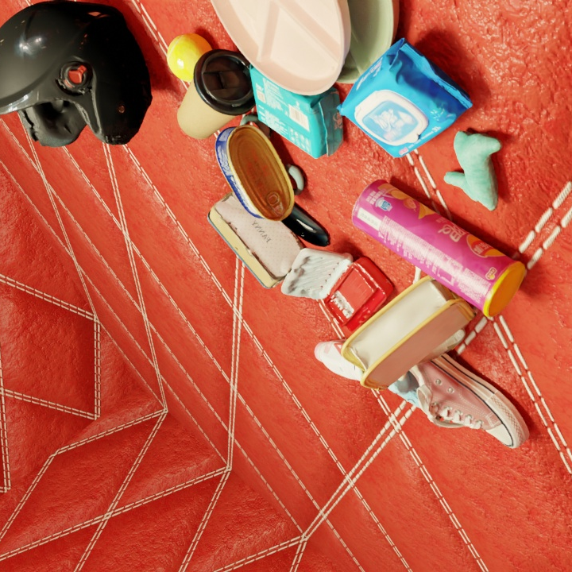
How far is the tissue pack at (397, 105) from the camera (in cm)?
74.8
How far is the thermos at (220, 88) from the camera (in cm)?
100.0
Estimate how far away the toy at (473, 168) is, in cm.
76.3
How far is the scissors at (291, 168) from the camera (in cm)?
110.5
